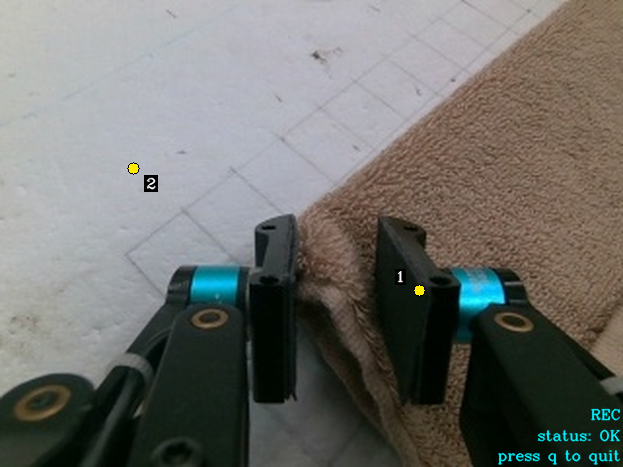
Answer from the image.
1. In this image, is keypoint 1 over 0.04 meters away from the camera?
yes
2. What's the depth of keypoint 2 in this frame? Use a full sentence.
The range from the camera to keypoint 2 is 0.120 meters.
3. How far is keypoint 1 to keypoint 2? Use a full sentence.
Going straight from keypoint 1 to keypoint 2 covers 0.088 meters.
